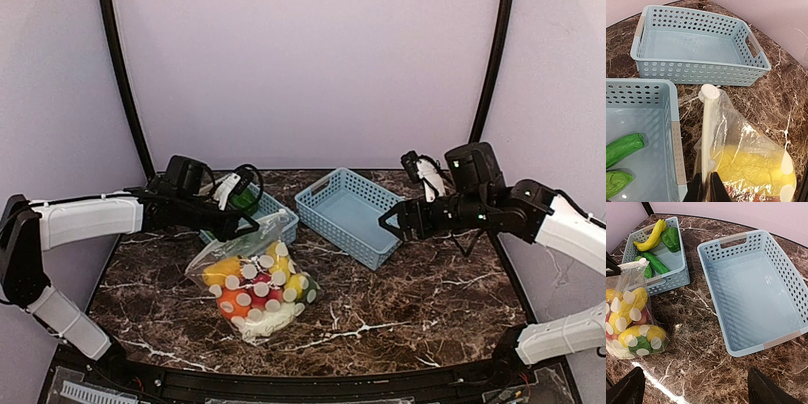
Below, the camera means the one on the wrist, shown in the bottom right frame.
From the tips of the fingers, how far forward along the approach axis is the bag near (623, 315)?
16.3 centimeters
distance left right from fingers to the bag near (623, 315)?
14.3 centimeters to the left
